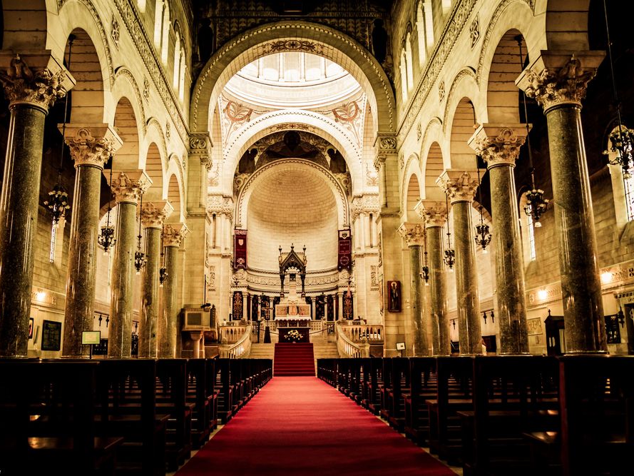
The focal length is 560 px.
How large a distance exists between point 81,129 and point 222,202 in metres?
23.3

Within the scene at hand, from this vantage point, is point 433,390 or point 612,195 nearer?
point 433,390

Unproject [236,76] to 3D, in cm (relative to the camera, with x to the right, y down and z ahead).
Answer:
(-478, -956, 3337)

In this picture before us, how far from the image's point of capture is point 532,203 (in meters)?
12.4

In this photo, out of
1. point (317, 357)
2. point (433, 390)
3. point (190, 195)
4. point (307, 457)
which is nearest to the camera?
point (307, 457)

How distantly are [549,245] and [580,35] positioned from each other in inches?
397

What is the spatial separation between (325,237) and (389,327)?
22740mm

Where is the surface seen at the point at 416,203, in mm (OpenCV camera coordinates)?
(3663, -1266, 20946)

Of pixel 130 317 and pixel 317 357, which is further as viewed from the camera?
pixel 317 357

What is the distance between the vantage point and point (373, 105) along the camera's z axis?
23.4 meters

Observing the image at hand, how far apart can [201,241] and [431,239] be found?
8.95 m

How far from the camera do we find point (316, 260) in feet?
144

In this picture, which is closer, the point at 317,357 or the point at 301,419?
the point at 301,419

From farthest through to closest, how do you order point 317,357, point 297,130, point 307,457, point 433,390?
point 297,130, point 317,357, point 433,390, point 307,457

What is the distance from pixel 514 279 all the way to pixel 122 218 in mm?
9744

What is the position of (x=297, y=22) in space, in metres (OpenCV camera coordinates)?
(-0.82, -8.82, 23.10)

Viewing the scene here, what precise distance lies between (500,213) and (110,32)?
964 centimetres

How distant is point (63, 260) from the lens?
2021 centimetres

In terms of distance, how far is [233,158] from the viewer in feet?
111

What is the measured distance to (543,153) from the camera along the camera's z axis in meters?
19.8

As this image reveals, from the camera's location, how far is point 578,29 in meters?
9.92

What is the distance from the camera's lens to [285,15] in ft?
76.0

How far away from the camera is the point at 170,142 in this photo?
744 inches
